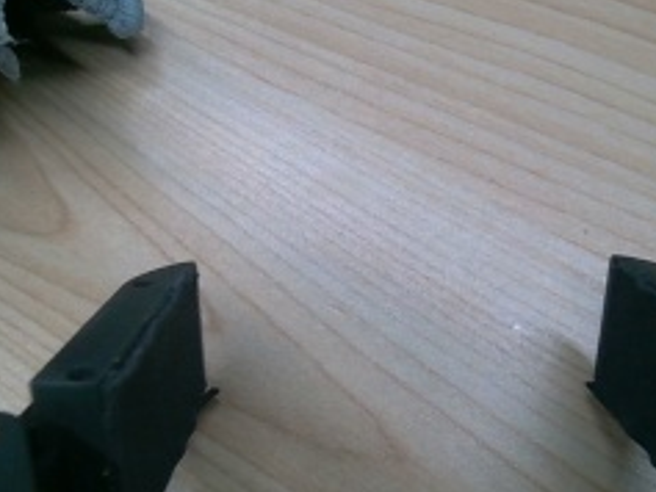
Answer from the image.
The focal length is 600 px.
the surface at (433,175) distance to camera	5 in.
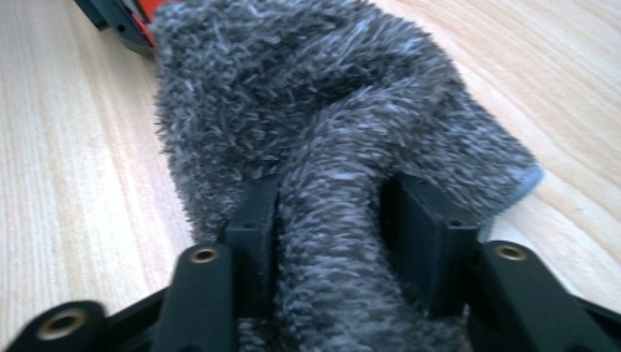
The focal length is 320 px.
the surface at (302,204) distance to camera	3 in.
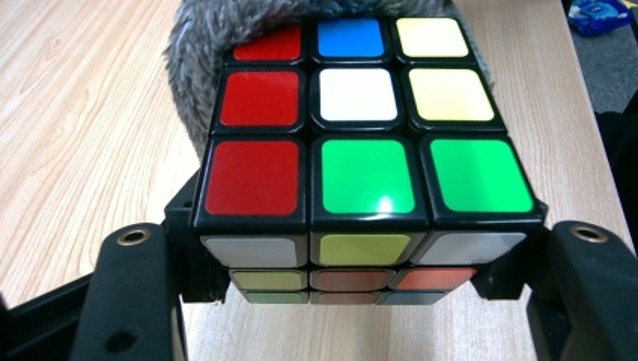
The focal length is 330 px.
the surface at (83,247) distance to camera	8 in.
